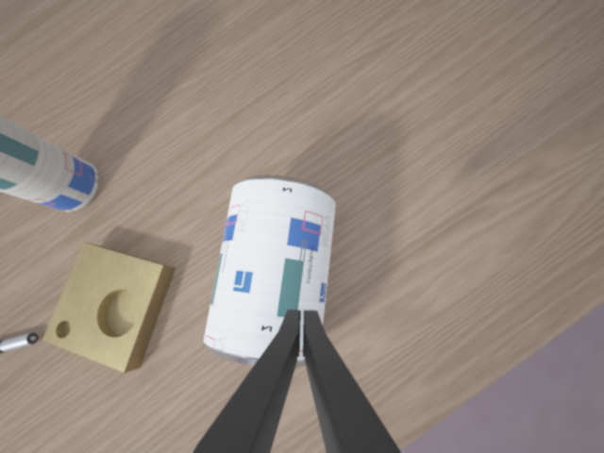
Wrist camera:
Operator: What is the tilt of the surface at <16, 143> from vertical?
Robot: 0 degrees
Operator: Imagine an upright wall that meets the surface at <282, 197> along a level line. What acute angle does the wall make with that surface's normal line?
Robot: 14 degrees
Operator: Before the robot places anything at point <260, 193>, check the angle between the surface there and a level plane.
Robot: 9 degrees
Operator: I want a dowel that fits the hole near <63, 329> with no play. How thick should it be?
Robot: 1.4 cm
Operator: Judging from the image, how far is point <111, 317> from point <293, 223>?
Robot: 18.6 cm
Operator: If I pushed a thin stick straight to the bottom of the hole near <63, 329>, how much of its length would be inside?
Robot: 0.6 cm
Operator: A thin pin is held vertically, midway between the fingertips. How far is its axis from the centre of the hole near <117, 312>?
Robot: 16.2 cm
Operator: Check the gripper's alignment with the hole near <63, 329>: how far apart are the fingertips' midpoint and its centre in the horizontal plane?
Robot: 21.0 cm
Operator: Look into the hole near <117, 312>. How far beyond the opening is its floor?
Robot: 1.1 cm
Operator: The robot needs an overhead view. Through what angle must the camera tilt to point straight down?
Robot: 17 degrees
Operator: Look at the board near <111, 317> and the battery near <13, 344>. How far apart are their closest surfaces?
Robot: 2.3 cm
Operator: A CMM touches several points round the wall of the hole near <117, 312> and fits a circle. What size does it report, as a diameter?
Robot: 3.7 cm
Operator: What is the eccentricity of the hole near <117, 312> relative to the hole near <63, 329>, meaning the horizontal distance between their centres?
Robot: 4.9 cm
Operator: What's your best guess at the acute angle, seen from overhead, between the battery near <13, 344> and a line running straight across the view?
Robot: 14 degrees
